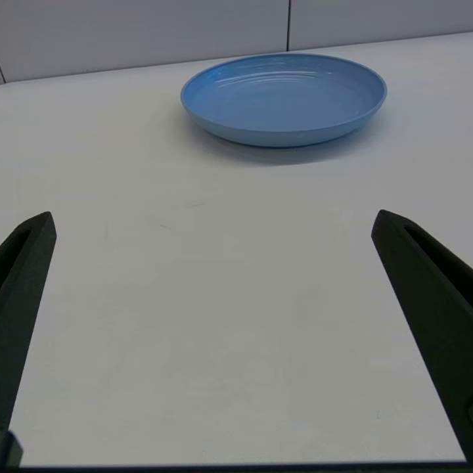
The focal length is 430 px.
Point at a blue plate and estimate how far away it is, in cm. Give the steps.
Position in the image: (276, 100)
Edges: (181, 100), (383, 100)
Size in pixels = 383 - 181 = 202 px
Actual size: about 19.6 cm
Distance from the camera = focal length * actual size / size in pixels = 430 * 19.6 / 202 = 41.7 cm
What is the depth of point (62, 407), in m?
0.21
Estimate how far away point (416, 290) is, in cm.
9.8
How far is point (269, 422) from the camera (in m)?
0.20
